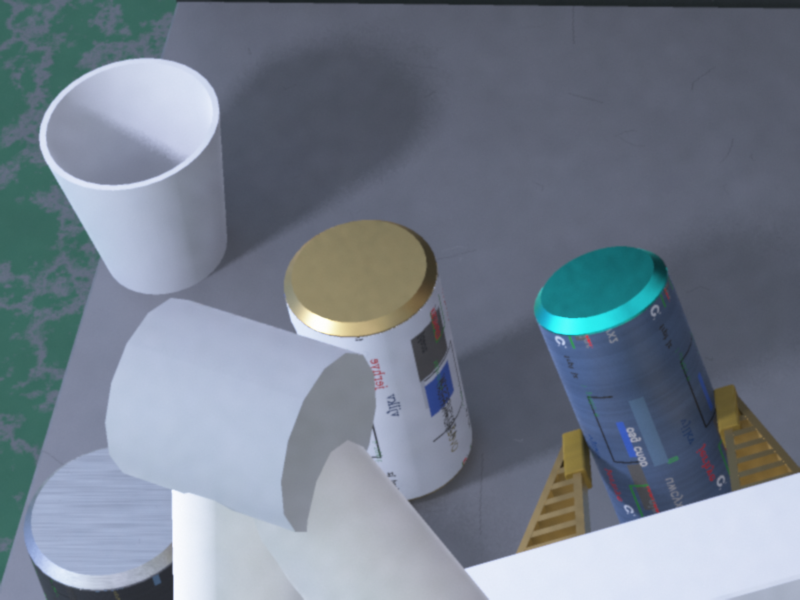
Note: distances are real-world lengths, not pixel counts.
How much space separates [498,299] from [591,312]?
0.308 meters

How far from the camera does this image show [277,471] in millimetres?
907

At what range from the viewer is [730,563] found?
1116 mm

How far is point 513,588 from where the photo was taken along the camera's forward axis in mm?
1148

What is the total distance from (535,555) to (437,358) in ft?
0.781

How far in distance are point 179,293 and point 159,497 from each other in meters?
0.239

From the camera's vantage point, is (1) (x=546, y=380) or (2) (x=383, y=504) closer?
(2) (x=383, y=504)

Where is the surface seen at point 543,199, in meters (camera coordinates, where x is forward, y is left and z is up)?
(1.550, -0.069, 0.048)

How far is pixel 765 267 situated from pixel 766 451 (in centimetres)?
30.6

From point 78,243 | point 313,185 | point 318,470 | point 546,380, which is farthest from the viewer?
point 78,243

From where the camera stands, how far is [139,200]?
148.1cm

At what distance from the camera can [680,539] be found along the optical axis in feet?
3.730

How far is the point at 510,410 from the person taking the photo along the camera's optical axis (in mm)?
1467

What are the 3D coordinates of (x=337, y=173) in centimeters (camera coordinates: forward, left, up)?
(158.2, 3.1, 6.2)

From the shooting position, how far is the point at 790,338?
147.0cm

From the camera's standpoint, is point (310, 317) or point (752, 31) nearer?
point (310, 317)

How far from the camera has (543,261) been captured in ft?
4.998
